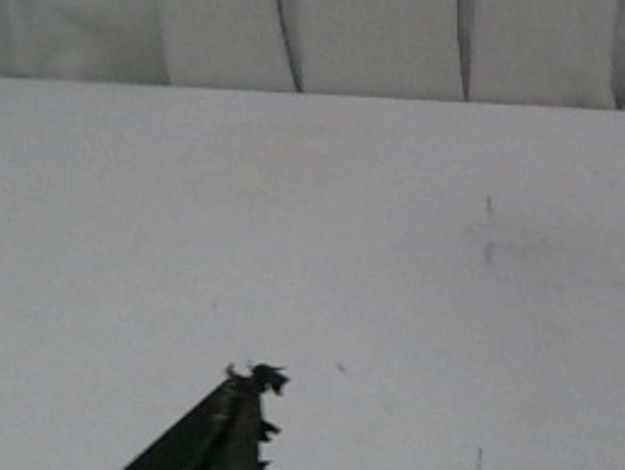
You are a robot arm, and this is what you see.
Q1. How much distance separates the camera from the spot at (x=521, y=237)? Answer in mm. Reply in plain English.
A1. Its depth is about 568 mm.

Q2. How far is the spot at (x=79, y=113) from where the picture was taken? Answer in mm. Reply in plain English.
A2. The depth is 724 mm.

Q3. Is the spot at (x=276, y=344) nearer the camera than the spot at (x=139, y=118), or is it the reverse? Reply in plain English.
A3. That's the spot at (x=276, y=344).

